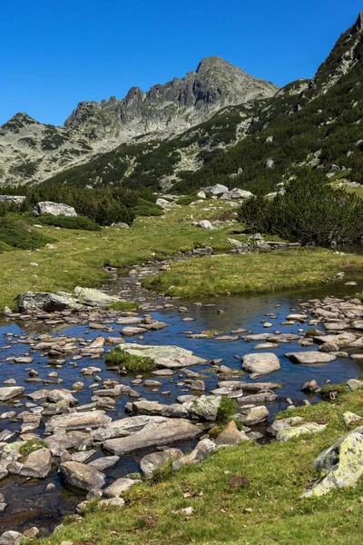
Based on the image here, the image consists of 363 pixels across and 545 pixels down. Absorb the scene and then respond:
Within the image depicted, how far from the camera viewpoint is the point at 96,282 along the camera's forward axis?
1499 inches

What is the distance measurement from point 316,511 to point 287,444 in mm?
3157

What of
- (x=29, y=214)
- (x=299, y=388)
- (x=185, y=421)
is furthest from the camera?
(x=29, y=214)

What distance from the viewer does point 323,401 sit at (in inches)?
568

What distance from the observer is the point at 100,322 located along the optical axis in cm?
2673

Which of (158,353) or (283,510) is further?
(158,353)

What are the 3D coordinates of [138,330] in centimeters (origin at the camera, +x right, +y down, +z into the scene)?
(-245, 328, 2445)

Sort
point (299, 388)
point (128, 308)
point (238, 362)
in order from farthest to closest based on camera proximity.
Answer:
point (128, 308) > point (238, 362) > point (299, 388)

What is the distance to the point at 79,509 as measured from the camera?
9484mm

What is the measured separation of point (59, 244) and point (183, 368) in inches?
1507

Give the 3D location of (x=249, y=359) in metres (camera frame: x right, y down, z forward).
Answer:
(2.97, 3.81, 18.91)

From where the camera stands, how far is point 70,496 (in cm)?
1020

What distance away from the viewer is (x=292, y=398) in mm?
15297

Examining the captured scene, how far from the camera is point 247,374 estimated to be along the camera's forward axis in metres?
17.8

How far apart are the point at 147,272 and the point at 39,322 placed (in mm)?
17198

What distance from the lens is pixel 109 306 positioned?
30.2 metres

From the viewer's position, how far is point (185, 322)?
87.0 feet

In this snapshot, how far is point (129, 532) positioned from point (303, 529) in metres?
3.33

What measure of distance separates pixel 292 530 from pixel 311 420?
577 centimetres

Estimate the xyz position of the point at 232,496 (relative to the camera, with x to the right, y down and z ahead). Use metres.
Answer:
(1.09, 4.75, 9.13)

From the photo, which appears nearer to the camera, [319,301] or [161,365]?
[161,365]

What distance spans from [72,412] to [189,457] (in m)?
5.08
